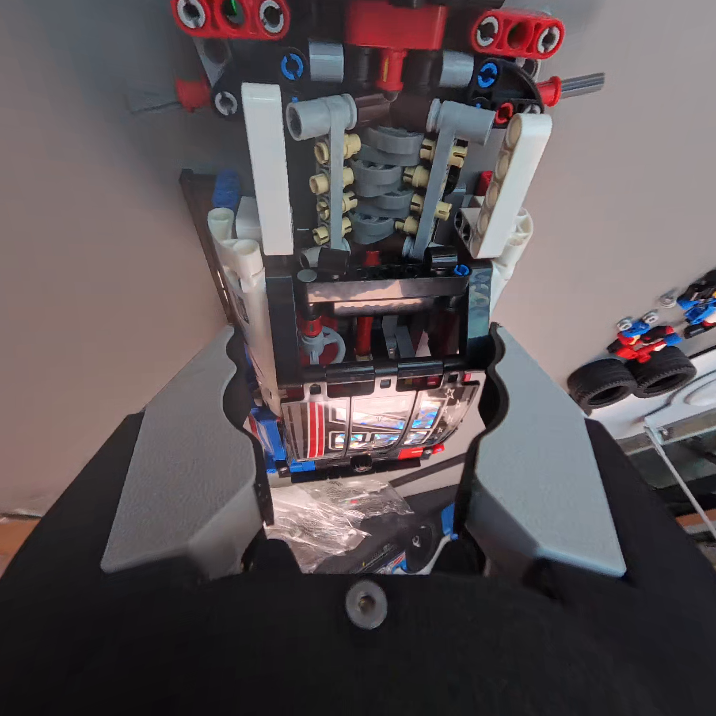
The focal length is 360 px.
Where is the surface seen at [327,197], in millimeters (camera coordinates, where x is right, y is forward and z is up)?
(-8, 101, 46)

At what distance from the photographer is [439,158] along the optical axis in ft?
0.307

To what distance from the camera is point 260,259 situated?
0.332 feet

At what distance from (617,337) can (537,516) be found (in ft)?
0.787

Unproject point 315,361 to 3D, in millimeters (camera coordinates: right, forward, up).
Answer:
(-15, 128, -1)

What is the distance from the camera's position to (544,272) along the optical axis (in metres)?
0.185

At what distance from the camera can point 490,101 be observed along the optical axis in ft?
0.300

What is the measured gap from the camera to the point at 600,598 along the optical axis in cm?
5.3

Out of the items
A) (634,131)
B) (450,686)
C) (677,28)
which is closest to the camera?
(450,686)

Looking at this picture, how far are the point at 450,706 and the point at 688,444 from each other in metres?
4.168

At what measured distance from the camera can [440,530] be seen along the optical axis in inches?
18.58

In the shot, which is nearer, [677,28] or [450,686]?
[450,686]

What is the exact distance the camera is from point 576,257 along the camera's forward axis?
17.9 cm

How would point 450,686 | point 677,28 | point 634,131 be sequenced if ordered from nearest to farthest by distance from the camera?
1. point 450,686
2. point 677,28
3. point 634,131

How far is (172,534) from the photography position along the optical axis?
0.207 feet

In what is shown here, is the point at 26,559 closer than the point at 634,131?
Yes

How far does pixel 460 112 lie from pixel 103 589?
0.390 feet

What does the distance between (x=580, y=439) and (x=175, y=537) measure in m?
0.085

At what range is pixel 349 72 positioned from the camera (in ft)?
0.280

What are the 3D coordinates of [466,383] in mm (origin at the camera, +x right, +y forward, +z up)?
(41, 130, -9)

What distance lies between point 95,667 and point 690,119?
0.723ft

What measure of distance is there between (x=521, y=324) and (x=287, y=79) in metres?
0.185

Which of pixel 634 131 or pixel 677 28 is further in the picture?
pixel 634 131
